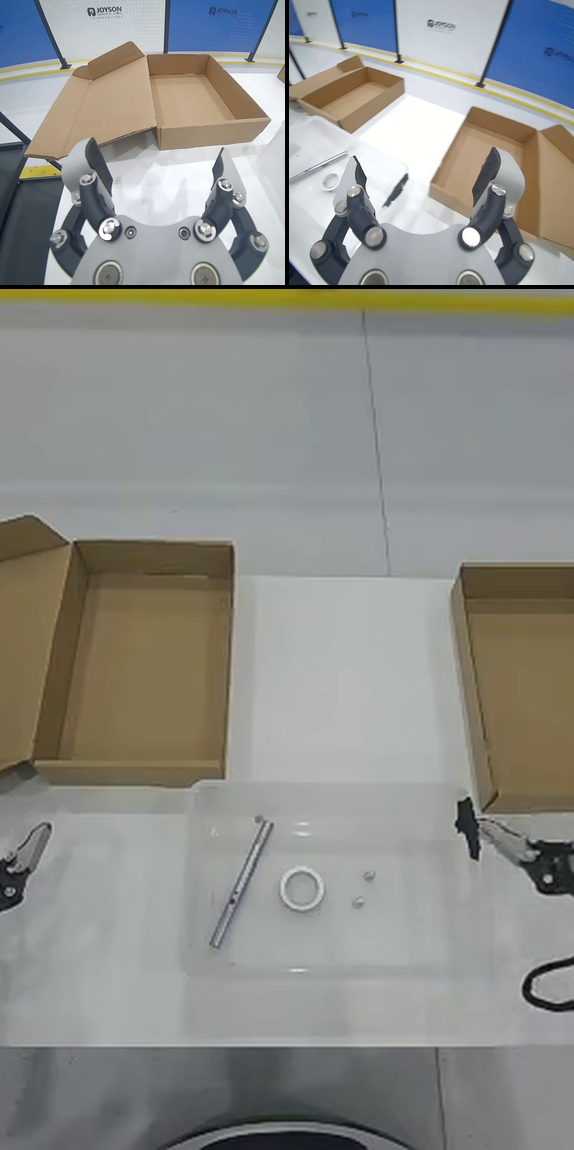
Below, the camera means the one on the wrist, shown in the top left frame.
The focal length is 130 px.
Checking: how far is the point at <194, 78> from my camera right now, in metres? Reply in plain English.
Seen from the camera, the point at <194, 78> lies at a depth of 0.427 metres.
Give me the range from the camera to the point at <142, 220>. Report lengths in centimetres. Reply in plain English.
The estimated depth of the point at <142, 220> from the camera is 19.6 centimetres.
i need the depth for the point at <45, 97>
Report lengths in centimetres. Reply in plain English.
The point at <45, 97> sits 150.1 centimetres from the camera.
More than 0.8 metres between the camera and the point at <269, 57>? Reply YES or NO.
YES
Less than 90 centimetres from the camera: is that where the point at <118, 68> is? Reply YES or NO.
YES
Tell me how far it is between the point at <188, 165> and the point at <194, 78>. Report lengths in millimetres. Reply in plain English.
A string stretched from the point at <188, 165> to the point at <194, 78> would measure 334 millimetres.
